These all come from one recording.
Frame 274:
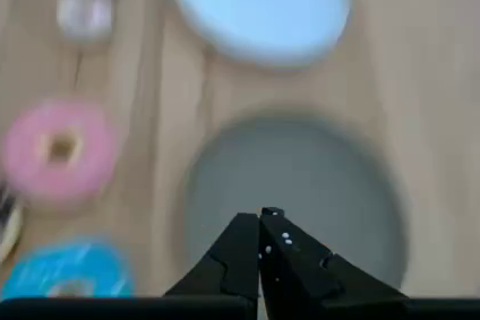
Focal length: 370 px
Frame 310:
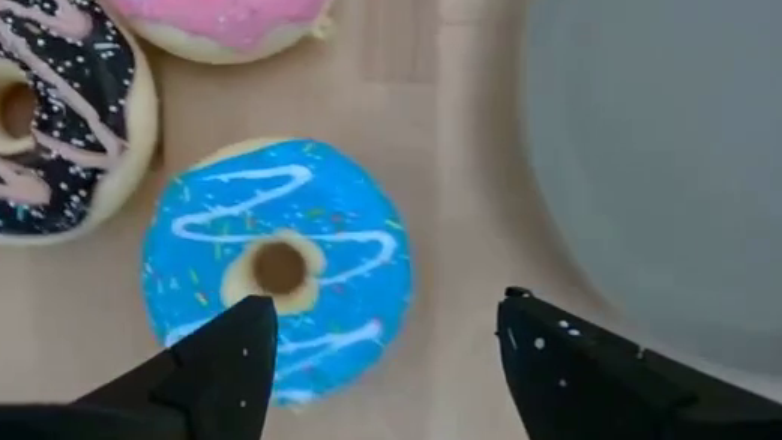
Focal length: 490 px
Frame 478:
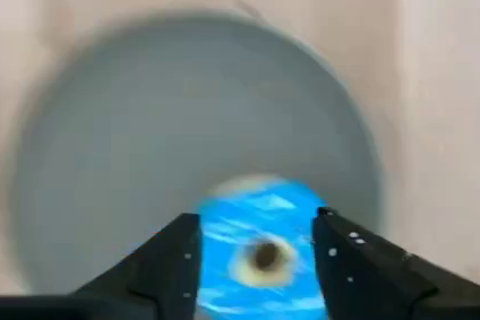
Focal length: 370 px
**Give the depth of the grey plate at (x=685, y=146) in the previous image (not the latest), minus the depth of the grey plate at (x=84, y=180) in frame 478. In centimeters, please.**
-5 cm

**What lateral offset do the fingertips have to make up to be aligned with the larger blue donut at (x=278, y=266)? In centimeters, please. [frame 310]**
Left 3 cm

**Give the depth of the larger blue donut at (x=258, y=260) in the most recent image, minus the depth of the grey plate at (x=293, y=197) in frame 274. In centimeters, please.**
-13 cm

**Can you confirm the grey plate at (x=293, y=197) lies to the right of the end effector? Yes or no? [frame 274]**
Yes

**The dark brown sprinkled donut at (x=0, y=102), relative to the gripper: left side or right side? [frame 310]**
Left

